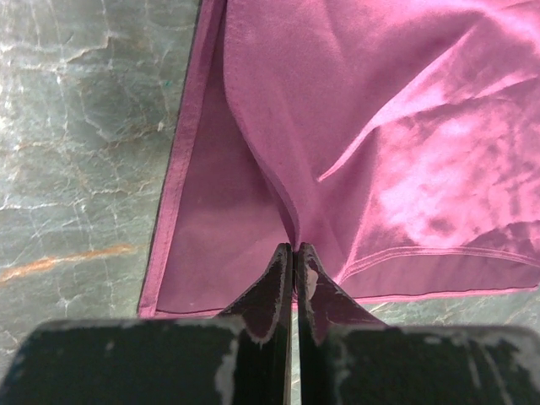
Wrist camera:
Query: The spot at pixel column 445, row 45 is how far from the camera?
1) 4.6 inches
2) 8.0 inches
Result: 2
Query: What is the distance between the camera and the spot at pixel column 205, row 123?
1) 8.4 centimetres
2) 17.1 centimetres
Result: 2
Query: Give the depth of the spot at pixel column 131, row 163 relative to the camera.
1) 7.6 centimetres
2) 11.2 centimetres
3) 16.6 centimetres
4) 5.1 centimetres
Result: 3
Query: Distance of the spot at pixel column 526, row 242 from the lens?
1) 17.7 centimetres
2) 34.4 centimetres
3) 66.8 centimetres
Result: 2
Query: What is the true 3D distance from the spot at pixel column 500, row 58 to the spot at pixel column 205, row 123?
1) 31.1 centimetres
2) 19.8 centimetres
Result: 2
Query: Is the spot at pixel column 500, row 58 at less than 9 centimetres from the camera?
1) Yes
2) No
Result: 2
